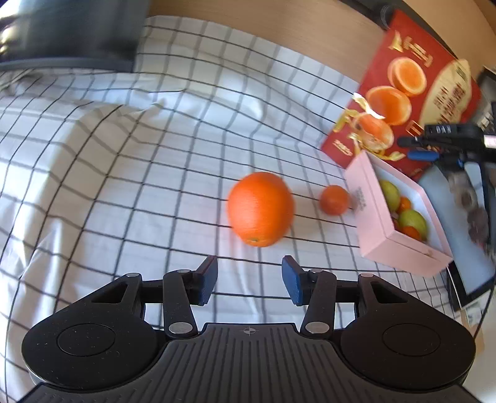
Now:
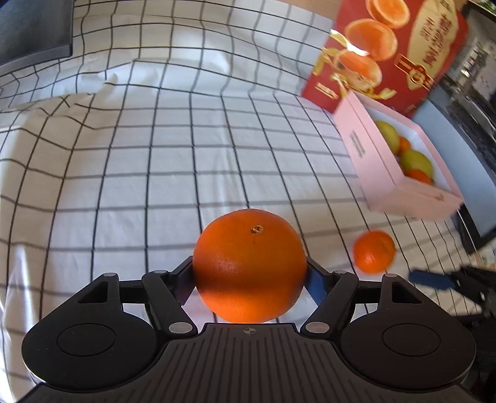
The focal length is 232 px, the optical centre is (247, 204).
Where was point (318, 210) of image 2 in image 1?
[316, 251]
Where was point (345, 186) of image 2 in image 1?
[343, 234]
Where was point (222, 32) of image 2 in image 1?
[261, 81]
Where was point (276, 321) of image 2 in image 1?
hidden
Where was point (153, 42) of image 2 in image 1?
[201, 78]
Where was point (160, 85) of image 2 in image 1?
[201, 118]
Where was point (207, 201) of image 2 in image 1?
[226, 224]
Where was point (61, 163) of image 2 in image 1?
[106, 163]
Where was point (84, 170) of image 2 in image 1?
[126, 174]
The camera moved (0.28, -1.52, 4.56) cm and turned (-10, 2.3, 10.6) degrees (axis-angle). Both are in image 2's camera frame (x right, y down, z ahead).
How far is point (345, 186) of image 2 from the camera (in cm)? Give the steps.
Same point in image 1: (343, 234)
Lens distortion: too large to triangulate
Depth by eye ≈ 28.0 cm
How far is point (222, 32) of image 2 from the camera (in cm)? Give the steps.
Same point in image 1: (261, 81)
Lens distortion: too large to triangulate
Depth by eye ≈ 28.5 cm
